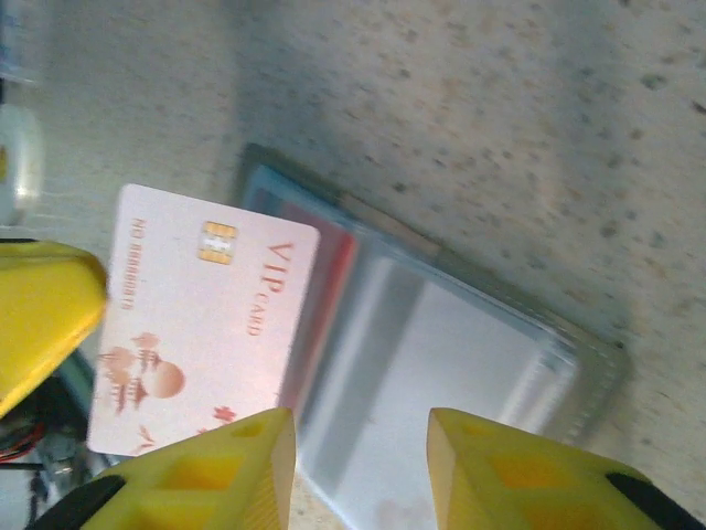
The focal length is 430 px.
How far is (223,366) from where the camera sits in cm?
13.1

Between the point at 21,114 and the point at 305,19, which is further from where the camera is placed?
the point at 21,114

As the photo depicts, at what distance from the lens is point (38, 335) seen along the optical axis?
107 millimetres

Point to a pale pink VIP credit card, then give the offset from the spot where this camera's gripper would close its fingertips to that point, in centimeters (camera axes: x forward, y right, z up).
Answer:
(204, 320), offset (3.3, -4.5, 2.0)

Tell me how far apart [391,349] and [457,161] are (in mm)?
59

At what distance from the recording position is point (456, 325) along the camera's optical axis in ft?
0.383

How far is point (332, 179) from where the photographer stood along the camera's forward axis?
0.160 meters

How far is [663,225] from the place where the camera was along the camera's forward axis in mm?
96

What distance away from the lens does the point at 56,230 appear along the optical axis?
36.9cm

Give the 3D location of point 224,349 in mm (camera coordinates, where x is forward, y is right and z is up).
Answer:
(130, -39, -24)

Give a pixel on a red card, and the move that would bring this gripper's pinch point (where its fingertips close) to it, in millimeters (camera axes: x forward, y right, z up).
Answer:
[333, 289], offset (52, -8, 28)

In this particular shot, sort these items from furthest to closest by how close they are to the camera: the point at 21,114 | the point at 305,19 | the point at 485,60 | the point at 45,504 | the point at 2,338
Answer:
1. the point at 21,114
2. the point at 45,504
3. the point at 305,19
4. the point at 485,60
5. the point at 2,338

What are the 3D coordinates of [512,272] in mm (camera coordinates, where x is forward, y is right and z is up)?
(118, 43, -1)

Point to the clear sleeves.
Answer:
(441, 377)

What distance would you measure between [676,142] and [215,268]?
4.60 inches

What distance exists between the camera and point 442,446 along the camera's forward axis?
0.256ft

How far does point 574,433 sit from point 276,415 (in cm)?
7.1

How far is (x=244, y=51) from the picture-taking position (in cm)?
19.4

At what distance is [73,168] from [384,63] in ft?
1.007

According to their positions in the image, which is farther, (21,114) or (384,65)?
(21,114)
